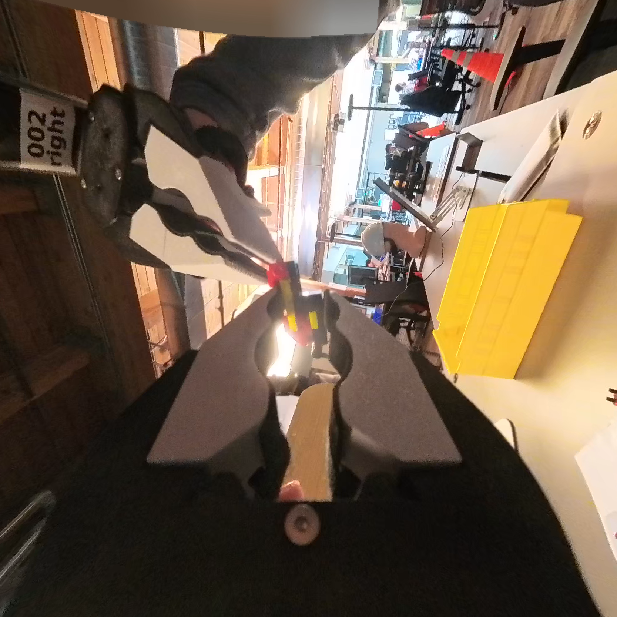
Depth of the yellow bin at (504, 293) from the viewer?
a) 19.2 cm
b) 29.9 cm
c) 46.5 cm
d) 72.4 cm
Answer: c) 46.5 cm
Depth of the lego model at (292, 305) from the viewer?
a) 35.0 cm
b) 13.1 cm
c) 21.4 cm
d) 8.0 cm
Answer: b) 13.1 cm
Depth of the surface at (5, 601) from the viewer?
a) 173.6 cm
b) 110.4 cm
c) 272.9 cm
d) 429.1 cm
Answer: a) 173.6 cm
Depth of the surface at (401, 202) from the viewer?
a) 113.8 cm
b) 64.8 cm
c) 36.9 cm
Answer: a) 113.8 cm
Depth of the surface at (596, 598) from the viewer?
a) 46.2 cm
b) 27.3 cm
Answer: b) 27.3 cm
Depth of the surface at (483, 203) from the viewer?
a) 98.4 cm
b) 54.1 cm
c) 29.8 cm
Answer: a) 98.4 cm
